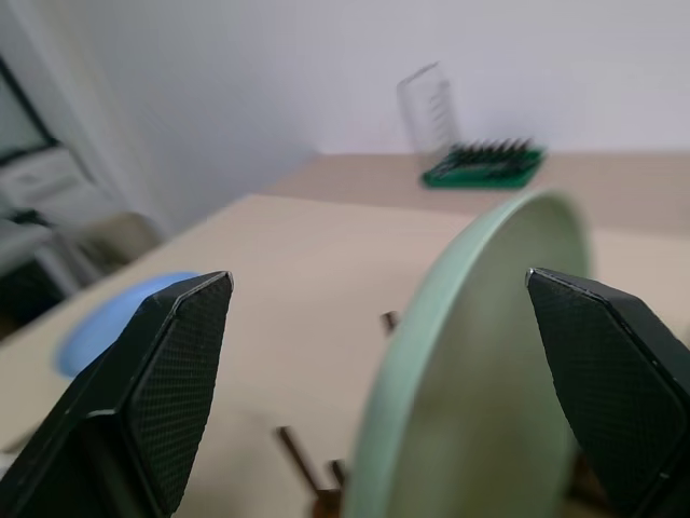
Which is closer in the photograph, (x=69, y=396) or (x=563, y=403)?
(x=69, y=396)

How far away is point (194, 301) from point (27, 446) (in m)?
0.032

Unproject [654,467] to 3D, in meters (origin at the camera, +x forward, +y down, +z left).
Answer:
(0.062, 0.031, -0.046)

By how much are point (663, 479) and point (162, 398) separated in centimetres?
7.4

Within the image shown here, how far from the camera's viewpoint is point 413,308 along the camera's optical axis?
117 mm

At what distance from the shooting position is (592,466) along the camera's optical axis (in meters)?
0.076

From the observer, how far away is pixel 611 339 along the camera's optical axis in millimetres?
70

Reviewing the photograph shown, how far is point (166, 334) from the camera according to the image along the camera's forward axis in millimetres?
67

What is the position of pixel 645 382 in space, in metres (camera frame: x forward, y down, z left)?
(0.063, 0.019, -0.046)

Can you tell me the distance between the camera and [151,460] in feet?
0.200

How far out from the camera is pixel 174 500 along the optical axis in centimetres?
6.8

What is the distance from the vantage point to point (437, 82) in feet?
2.248

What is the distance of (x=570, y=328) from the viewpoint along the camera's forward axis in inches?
3.27

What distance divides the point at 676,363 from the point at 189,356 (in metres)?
0.077

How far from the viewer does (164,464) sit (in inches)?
2.56

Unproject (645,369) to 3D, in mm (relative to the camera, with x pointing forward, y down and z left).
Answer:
(63, 17, -46)

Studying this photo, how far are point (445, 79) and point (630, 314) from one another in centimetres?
69.3
